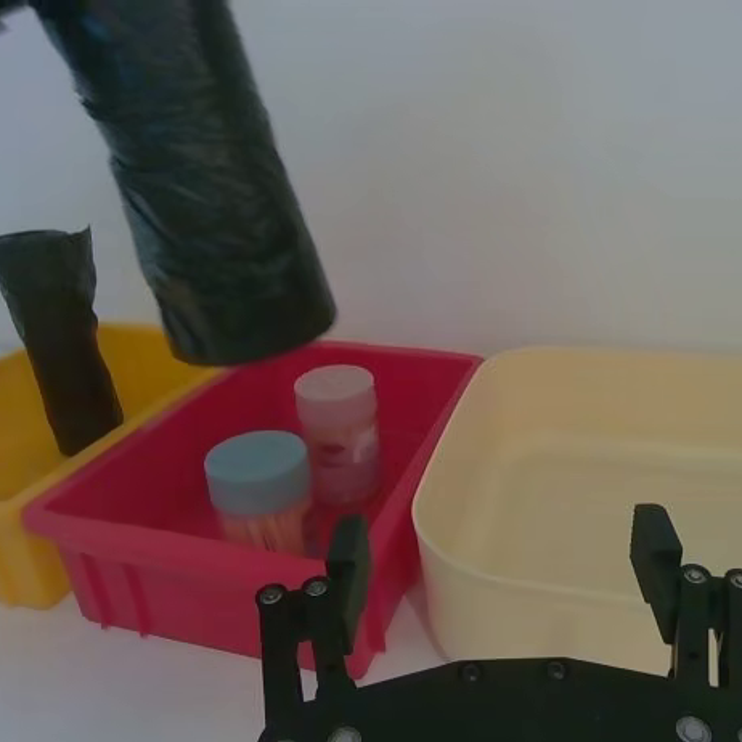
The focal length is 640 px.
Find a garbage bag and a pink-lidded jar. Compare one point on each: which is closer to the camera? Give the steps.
Garbage bag: at (161, 73), depth: about 17.2 cm
Pink-lidded jar: at (336, 400), depth: about 37.2 cm
Comparison: 17.2 < 37.2
Answer: garbage bag
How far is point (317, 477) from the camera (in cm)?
39.9
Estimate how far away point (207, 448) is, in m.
0.42
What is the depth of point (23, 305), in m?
0.41
